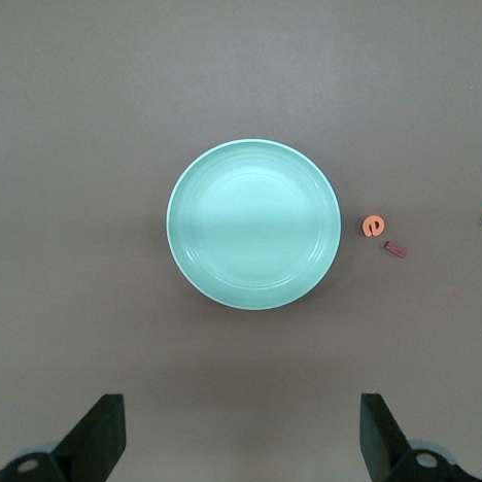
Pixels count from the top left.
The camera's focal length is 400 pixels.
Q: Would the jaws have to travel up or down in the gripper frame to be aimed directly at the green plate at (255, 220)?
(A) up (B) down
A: (A)
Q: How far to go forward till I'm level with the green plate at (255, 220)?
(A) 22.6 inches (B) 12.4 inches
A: (B)
